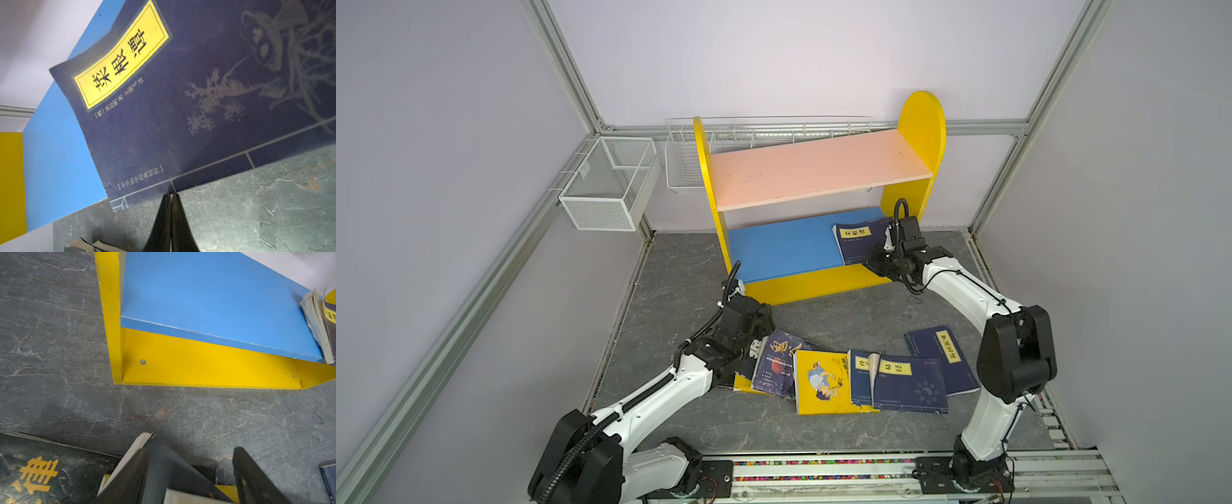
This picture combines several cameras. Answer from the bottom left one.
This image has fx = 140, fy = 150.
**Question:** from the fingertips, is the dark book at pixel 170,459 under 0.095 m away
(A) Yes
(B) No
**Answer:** A

